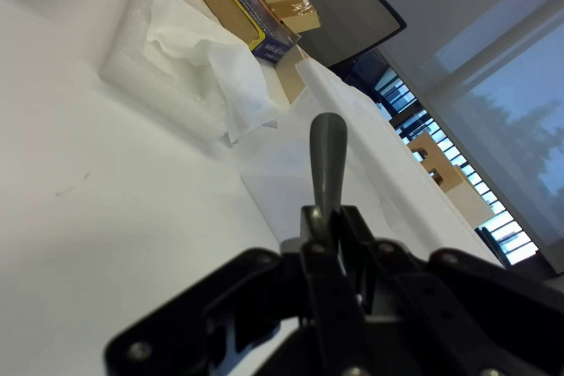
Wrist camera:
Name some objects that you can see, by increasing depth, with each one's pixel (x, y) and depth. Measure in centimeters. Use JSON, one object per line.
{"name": "white foam sheet", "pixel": [396, 197], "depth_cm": 28.1}
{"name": "white tissue", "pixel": [175, 60], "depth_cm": 38.5}
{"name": "cardboard box", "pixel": [451, 179], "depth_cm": 66.2}
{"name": "cardboard box", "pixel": [252, 21], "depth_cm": 66.7}
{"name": "cardboard box", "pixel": [291, 82], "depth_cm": 72.1}

